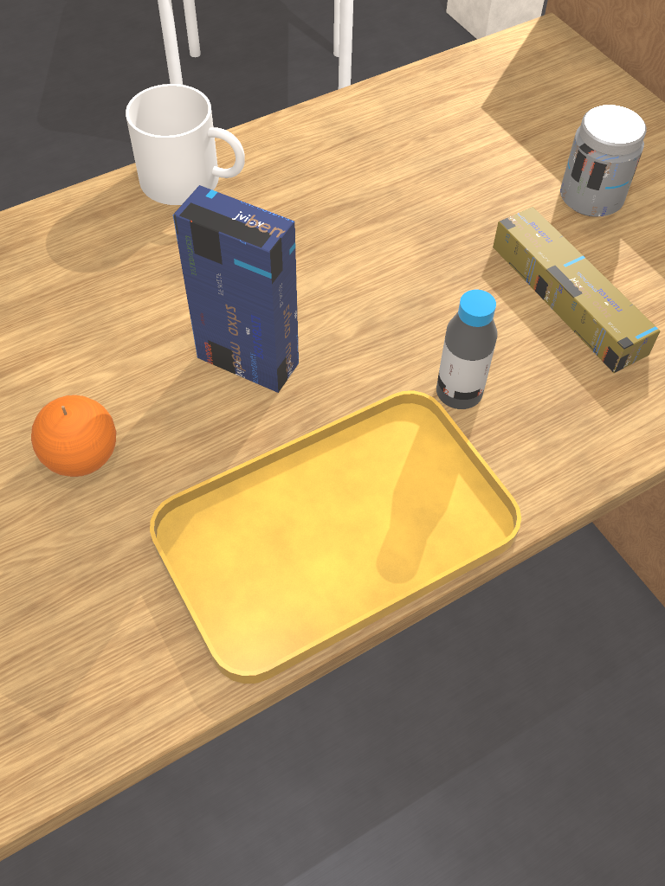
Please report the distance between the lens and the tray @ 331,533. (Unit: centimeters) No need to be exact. 78 cm
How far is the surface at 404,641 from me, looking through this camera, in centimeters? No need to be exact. 156 cm
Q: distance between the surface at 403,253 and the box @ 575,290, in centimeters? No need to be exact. 18 cm
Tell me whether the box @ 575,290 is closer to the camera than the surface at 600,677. yes
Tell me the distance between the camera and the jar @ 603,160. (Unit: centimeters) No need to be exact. 94 cm
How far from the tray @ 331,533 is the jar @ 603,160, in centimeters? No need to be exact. 48 cm
